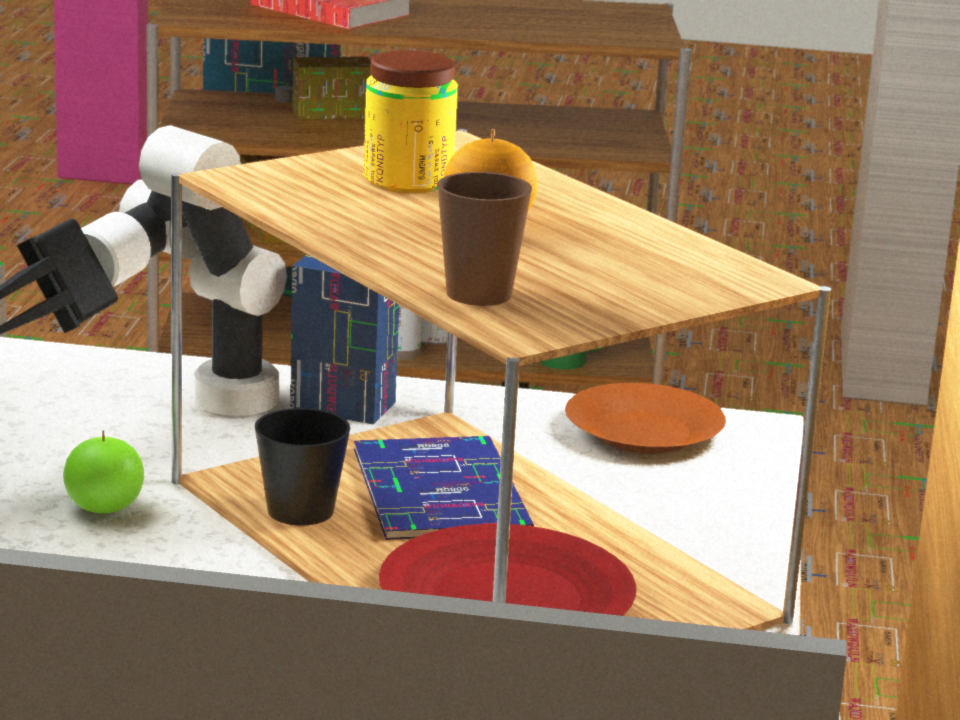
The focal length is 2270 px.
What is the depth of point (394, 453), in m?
2.113
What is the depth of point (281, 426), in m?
2.013
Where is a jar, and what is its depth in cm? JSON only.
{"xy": [409, 120], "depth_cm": 191.1}
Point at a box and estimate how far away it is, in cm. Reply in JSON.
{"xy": [341, 344], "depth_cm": 219.2}
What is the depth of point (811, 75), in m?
6.190
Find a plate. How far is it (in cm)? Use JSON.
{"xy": [645, 416], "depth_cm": 225.4}
